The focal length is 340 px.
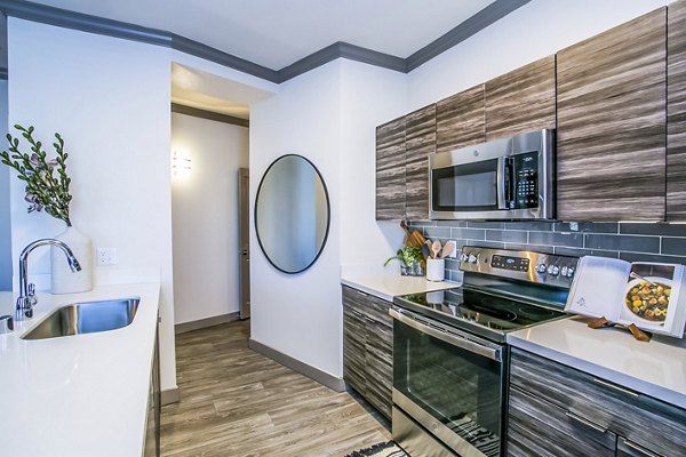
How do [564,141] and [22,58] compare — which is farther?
[22,58]

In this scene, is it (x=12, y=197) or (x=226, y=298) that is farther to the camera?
(x=226, y=298)

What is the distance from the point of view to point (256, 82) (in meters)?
3.02

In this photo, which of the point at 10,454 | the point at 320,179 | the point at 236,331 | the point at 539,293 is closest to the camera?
the point at 10,454

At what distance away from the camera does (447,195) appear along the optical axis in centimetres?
211

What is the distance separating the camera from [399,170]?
8.30 ft

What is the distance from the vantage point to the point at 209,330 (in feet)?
13.5

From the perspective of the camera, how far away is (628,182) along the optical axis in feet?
4.26

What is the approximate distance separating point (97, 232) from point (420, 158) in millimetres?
2208

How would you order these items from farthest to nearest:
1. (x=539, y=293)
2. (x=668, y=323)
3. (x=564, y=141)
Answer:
(x=539, y=293) → (x=564, y=141) → (x=668, y=323)

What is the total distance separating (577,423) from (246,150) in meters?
4.34

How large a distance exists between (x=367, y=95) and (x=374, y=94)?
0.07 metres

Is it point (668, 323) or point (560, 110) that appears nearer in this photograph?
point (668, 323)

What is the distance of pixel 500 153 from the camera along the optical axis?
1755 mm

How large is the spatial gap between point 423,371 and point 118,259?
6.87ft

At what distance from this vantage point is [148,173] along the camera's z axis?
7.90ft

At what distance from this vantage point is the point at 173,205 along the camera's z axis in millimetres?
4016

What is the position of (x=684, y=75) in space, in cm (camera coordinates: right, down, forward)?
(115, -51, 115)

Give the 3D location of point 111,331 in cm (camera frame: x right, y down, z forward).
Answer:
(-93, 42, 137)

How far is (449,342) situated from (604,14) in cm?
177

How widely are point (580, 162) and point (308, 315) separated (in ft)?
7.22

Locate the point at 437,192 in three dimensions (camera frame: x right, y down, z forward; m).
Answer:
(0.60, -0.23, 2.18)

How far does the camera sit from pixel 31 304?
61.7 inches
